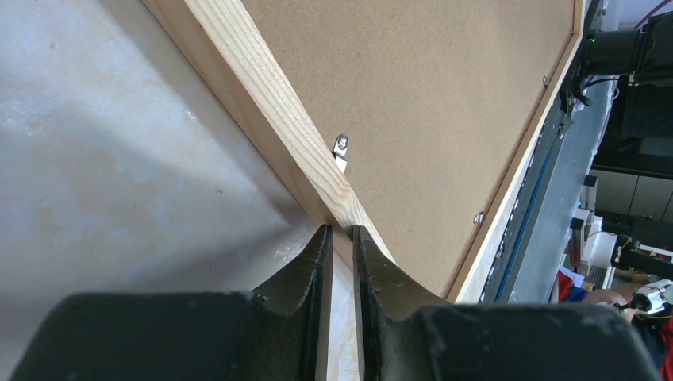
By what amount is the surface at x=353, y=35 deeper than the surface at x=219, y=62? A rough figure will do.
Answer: The depth of the surface at x=353, y=35 exceeds that of the surface at x=219, y=62 by 5 cm.
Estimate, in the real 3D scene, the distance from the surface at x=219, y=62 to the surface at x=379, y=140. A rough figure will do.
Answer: Measured point to point, the surface at x=219, y=62 and the surface at x=379, y=140 are 10 cm apart.
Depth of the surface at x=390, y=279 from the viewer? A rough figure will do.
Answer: The surface at x=390, y=279 appears at a camera distance of 9 cm.
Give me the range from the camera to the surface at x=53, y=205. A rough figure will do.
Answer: The surface at x=53, y=205 appears at a camera distance of 9 cm.
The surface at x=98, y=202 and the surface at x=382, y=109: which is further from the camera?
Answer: Of the surface at x=98, y=202 and the surface at x=382, y=109, the one sitting further away is the surface at x=382, y=109.
